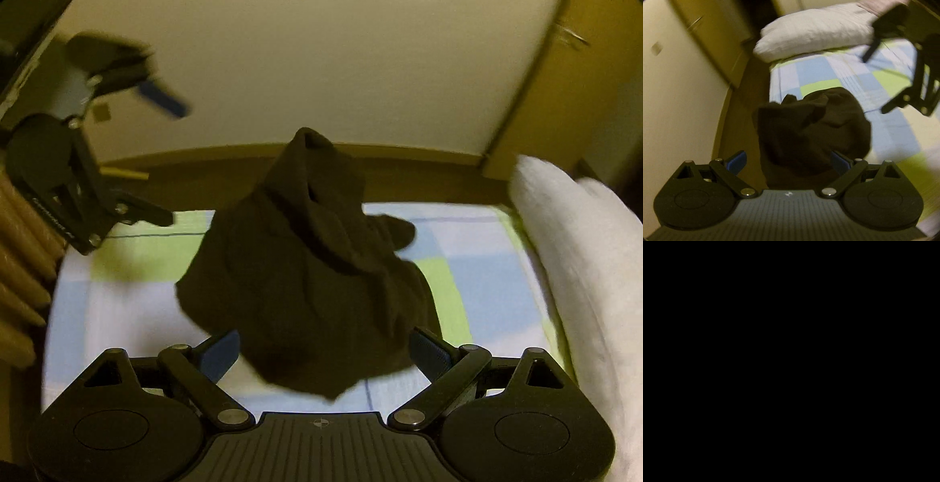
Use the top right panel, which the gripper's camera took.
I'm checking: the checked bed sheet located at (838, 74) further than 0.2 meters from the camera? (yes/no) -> yes
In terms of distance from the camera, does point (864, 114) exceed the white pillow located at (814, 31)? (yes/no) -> no
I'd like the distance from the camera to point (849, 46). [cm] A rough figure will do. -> Roughly 55 centimeters from the viewpoint.
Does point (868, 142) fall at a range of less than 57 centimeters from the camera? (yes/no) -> yes
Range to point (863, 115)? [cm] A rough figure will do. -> Around 33 centimeters.
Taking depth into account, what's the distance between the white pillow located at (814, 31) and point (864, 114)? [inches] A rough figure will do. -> 17 inches or so.
